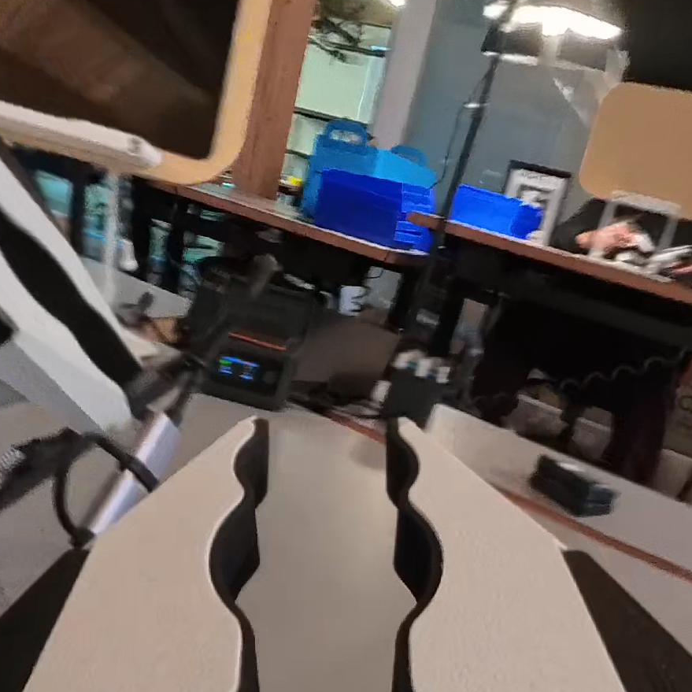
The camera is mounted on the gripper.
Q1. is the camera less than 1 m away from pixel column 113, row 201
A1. yep

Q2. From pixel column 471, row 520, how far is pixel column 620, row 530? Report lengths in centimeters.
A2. 43.8 cm

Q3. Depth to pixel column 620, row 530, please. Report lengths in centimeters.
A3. 47.2 cm

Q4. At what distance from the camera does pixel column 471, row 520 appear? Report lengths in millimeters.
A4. 97 mm

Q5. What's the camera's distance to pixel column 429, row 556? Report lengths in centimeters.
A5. 9.2 cm

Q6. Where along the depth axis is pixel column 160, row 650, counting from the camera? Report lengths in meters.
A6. 0.071 m

